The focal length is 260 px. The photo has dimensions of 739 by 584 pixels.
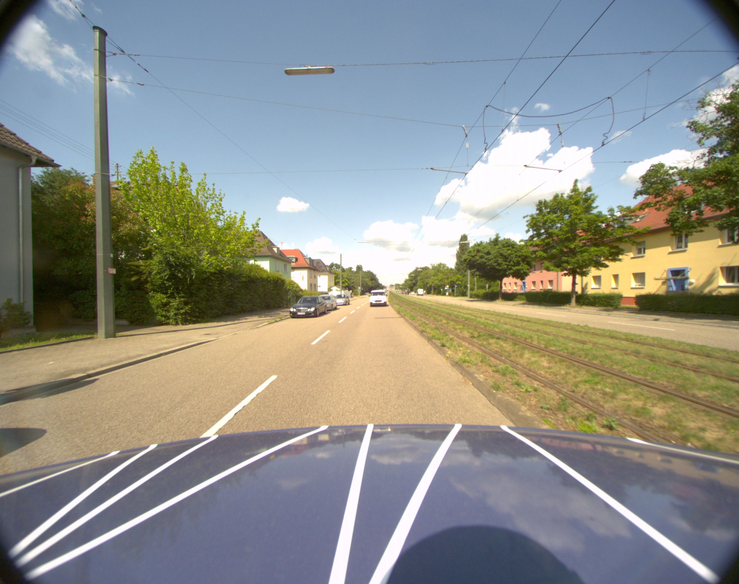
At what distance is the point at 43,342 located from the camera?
27.7 feet

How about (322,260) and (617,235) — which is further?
(322,260)

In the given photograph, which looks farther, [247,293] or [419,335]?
[247,293]

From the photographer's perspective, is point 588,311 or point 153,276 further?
point 588,311

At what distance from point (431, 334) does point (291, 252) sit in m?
54.9

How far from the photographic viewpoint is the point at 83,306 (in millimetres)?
12768

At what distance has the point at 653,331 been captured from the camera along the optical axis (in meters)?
11.5

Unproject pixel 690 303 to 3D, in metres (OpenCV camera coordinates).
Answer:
(20.36, 0.54, 16.56)

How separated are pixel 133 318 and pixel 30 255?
4060 mm

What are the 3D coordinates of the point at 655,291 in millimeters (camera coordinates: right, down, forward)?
(24630, -310, 22447)

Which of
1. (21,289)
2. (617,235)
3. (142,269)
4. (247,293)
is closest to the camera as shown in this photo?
(21,289)

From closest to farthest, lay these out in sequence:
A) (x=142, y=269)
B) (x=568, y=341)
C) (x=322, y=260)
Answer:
(x=568, y=341) → (x=142, y=269) → (x=322, y=260)

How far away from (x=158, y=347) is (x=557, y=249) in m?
30.0

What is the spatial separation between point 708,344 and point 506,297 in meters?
33.9

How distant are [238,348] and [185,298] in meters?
7.04

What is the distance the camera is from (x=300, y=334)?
35.1 feet

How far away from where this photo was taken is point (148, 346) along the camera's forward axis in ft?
28.2

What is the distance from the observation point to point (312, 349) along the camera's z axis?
25.7 feet

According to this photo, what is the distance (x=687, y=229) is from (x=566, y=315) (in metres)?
8.21

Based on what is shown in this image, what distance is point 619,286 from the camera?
25976mm

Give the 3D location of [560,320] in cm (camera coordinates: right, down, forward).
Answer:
(1163, 155, 1591)

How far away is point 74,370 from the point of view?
5.93 meters

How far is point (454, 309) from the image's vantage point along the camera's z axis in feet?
73.2
